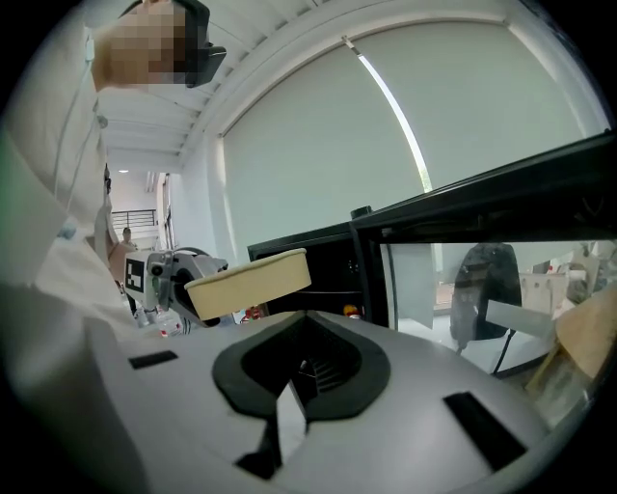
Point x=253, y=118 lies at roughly 1.20 metres from the camera.
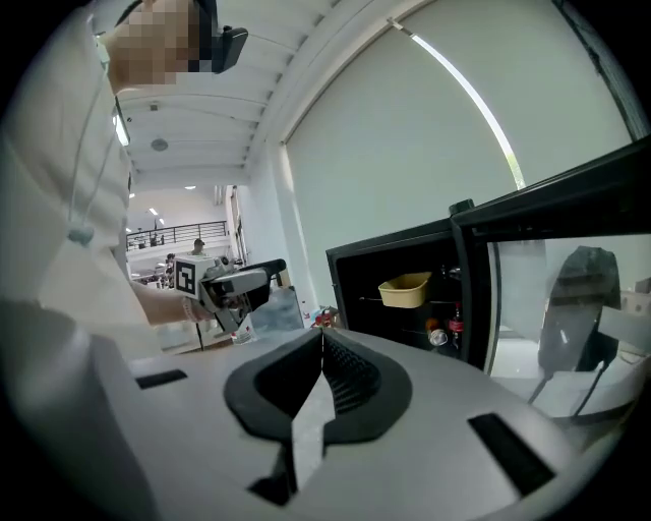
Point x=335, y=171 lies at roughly 1.21 metres from the camera.
